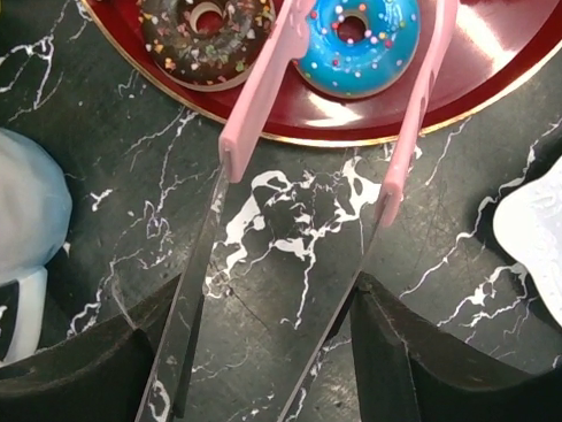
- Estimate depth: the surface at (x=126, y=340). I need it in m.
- 0.091 m
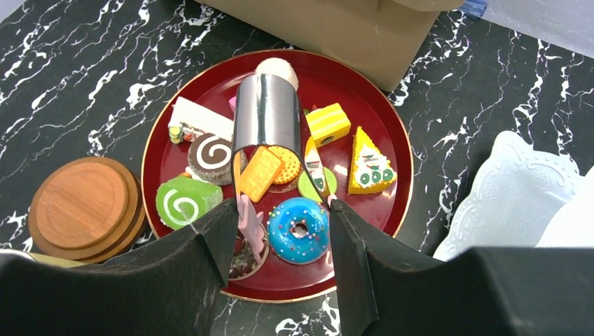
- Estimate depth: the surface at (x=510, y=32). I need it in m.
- 0.433 m
